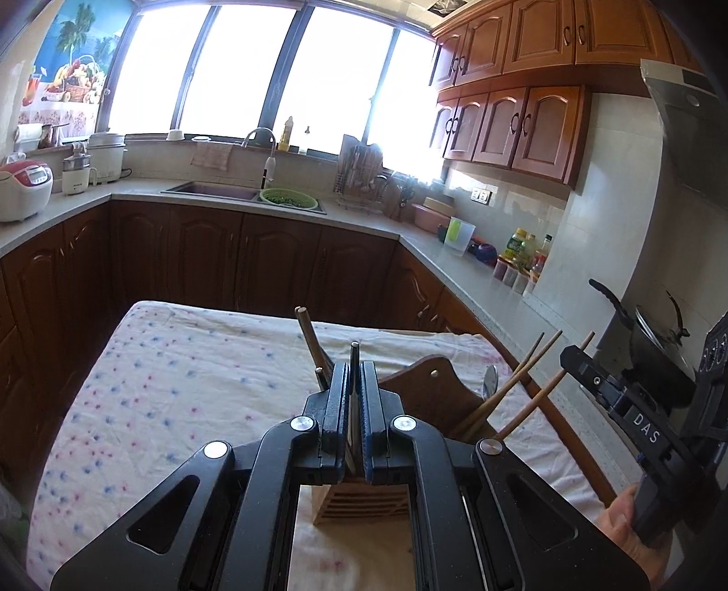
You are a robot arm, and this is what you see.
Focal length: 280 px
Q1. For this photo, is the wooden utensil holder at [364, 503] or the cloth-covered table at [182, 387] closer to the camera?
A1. wooden utensil holder

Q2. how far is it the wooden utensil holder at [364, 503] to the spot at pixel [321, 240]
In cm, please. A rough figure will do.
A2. 113

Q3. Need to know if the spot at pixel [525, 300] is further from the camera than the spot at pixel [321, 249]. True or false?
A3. false

